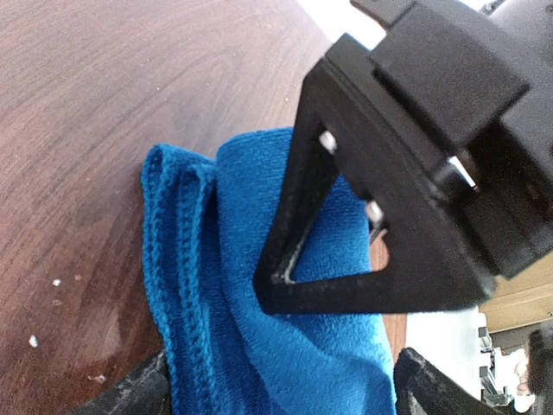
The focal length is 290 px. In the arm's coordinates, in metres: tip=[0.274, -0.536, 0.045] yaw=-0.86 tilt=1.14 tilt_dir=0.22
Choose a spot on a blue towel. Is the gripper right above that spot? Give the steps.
Blue towel: at (238, 360)
Spot straight below the gripper: (287, 367)
Offset right in the picture ≈ -0.007 m
Offset up in the picture ≈ 0.002 m
Picture right, in the arm's axes = (cos(yaw), sin(yaw)) = (cos(-0.86), sin(-0.86)) = (0.652, -0.758)
Picture up, in the arm's axes = (-sin(yaw), cos(yaw)) = (0.758, 0.652)
Move = offset right × picture right + offset up × picture up = -0.007 × (0.652, -0.758) + 0.002 × (0.758, 0.652) = (-0.003, 0.007) m
New position = tip + move = (0.274, -0.536) + (-0.003, 0.007) = (0.271, -0.529) m
Length of the move = √((-0.003)² + 0.007²) = 0.008 m
Lined up (within 0.02 m)? 0.008 < 0.02, so yes
